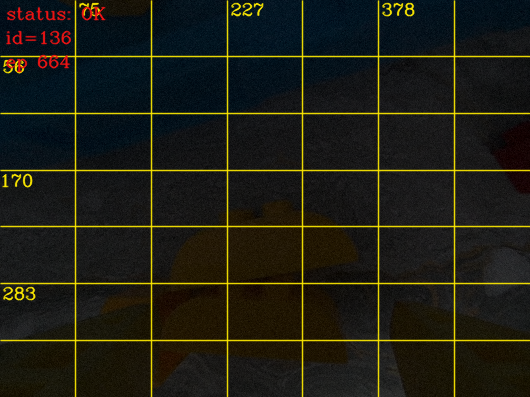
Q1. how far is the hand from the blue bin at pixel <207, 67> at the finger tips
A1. Around 7.3 centimeters, I'd say.

